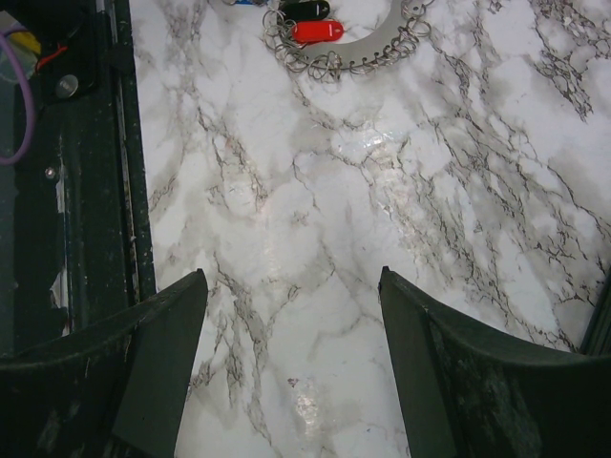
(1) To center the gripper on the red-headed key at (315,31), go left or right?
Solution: To reach the red-headed key at (315,31), the hand has to go right.
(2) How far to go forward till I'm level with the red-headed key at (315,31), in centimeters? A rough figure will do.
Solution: The forward offset of the red-headed key at (315,31) from the gripper's fingertips along the gripper's pointing direction is 29 centimeters.
